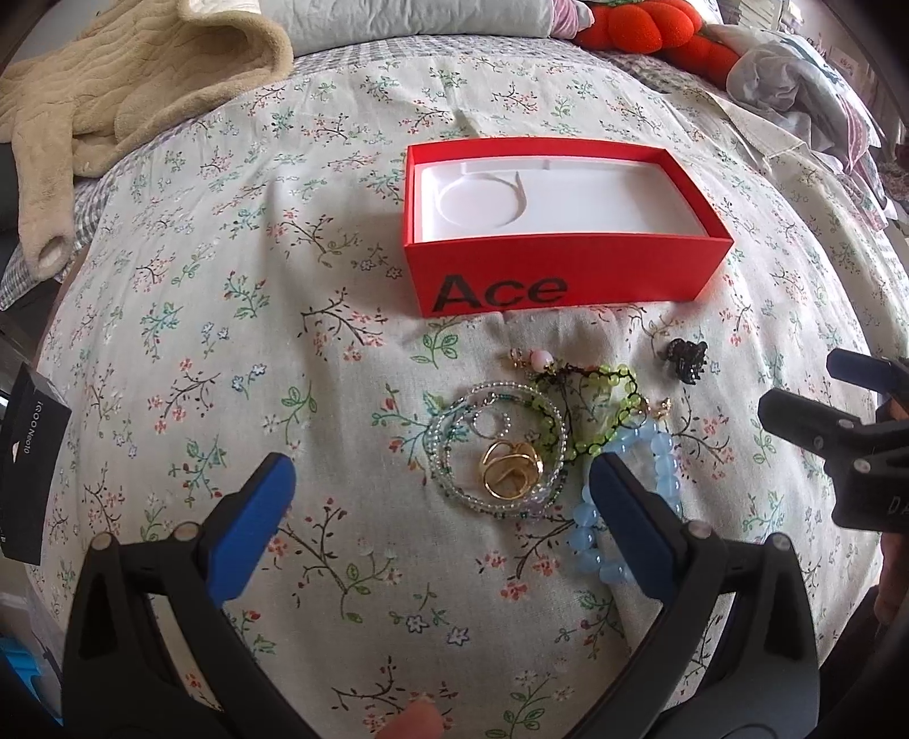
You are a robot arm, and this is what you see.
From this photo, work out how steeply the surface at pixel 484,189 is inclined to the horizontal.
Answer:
8°
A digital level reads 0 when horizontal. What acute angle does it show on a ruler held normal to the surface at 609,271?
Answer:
0°
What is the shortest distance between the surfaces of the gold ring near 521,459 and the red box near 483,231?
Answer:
6.9 cm
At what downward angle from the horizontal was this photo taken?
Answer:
65°
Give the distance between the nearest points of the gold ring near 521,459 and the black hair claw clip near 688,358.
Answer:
9.1 cm
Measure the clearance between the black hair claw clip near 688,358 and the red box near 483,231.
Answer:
2.8 cm
